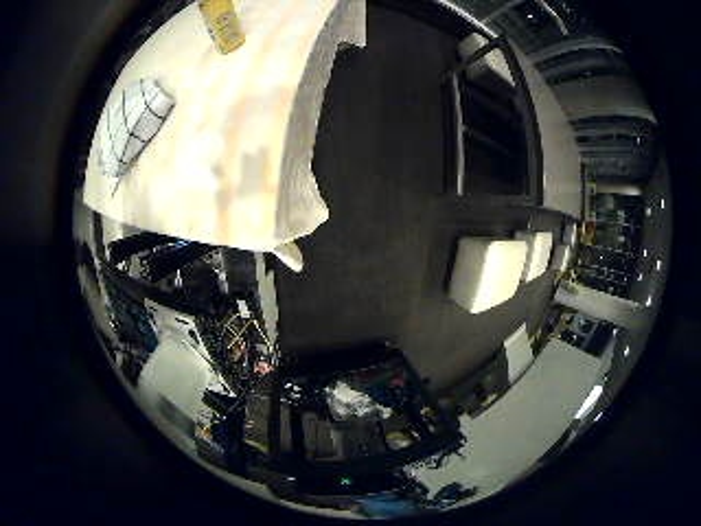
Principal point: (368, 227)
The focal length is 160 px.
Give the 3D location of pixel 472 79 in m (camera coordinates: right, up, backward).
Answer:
(0.828, 1.150, -0.997)

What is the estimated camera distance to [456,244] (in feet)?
3.829

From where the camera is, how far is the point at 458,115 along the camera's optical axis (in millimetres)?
977

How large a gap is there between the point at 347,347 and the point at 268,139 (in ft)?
3.969

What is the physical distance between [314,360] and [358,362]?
0.879ft

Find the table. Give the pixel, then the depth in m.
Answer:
[235, 163], 0.172 m

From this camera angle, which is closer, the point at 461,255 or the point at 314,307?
the point at 314,307

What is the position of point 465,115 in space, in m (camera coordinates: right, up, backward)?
(0.712, 0.786, -1.060)

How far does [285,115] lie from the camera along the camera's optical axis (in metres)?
0.189

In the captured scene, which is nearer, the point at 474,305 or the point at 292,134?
the point at 292,134

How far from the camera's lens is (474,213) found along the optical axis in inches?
47.88

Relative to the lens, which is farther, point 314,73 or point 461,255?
point 461,255

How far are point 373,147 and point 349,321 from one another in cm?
104.3

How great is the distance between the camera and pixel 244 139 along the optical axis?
17.3cm

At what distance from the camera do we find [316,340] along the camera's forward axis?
32.47 inches

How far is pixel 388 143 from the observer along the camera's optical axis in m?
0.934

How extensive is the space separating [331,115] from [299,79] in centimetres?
72.3

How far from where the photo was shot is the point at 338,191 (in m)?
0.844
